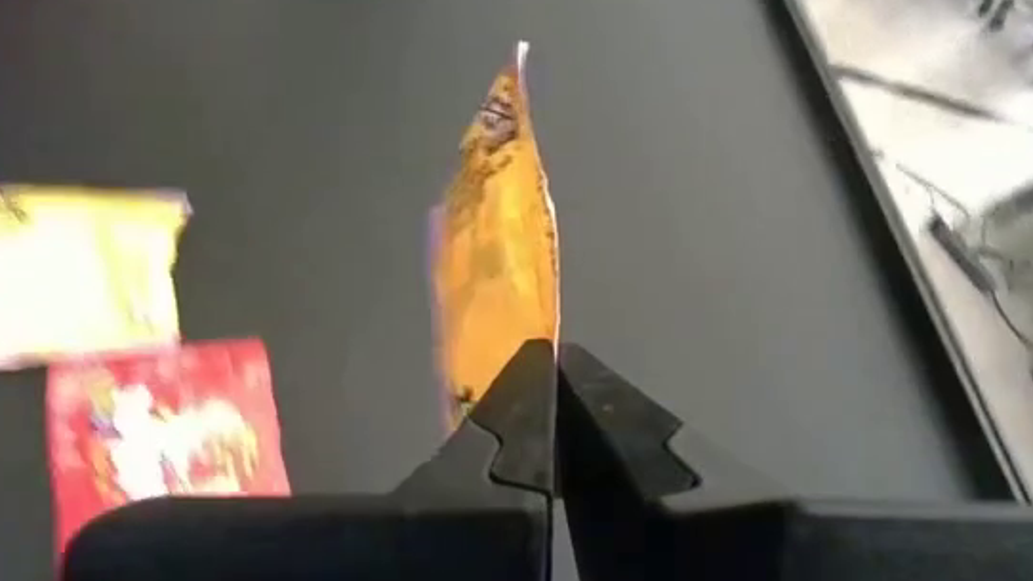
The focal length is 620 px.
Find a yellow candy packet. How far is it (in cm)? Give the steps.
Pixel: (58, 252)
Edges: (53, 357), (68, 187)
Size in pixels = √((68 − 53)² + (357 − 187)²) = 171 px
Physical size ≈ 6.6 cm
Distance = focal length × physical size ÷ size in pixels = 620 × 6.6 ÷ 171 = 23.9 cm
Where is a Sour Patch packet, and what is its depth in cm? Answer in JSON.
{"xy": [162, 425], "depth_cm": 22.2}
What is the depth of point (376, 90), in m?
0.336
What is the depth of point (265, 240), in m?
0.274
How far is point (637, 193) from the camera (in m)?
0.382
